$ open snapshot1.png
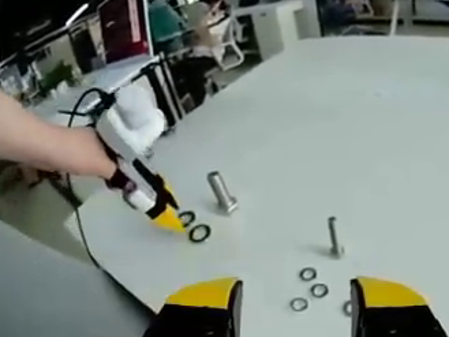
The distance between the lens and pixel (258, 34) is 3.731 m.
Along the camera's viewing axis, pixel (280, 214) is 0.384 m out.
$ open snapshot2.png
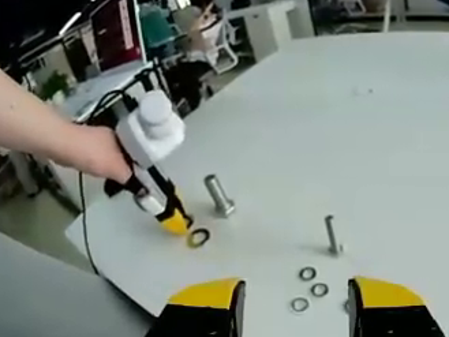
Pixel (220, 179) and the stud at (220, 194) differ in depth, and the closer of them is the stud at (220, 194).
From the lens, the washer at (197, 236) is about 0.413 m away.
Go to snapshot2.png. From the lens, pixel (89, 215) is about 0.582 m away.
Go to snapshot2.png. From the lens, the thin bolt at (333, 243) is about 0.293 m away.
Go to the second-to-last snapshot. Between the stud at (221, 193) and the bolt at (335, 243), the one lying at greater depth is the stud.
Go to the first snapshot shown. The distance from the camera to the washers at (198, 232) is 0.412 m.
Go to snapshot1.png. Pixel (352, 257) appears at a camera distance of 0.288 m.
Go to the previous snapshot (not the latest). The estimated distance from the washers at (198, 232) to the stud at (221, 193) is 0.068 m.
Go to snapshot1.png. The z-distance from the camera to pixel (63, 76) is 3.446 m.
